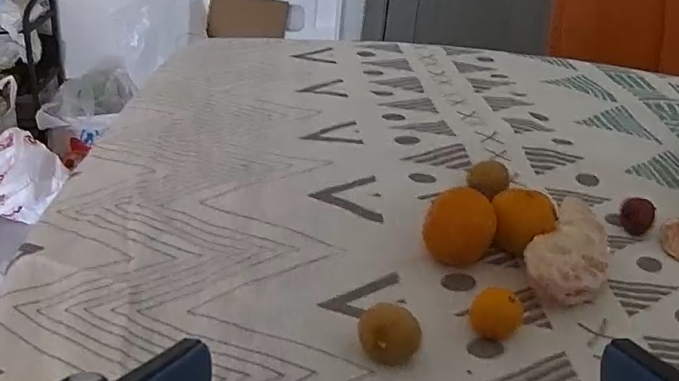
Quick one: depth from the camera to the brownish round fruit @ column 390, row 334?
Roughly 24.7 cm.

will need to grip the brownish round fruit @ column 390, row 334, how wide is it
Roughly 2.8 cm.

